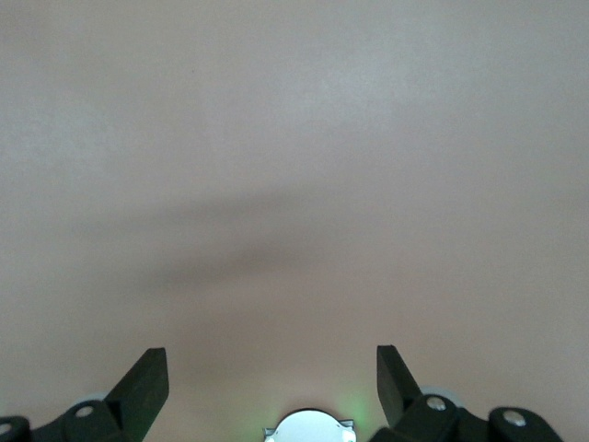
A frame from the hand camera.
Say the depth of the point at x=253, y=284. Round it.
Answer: Roughly 0.66 metres
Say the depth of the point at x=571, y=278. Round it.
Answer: Roughly 0.65 metres
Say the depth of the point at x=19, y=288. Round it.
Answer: Roughly 0.67 metres
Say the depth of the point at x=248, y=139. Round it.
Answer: Roughly 0.60 metres
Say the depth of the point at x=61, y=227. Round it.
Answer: Roughly 0.64 metres
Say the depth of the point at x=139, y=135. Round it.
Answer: Roughly 0.60 metres
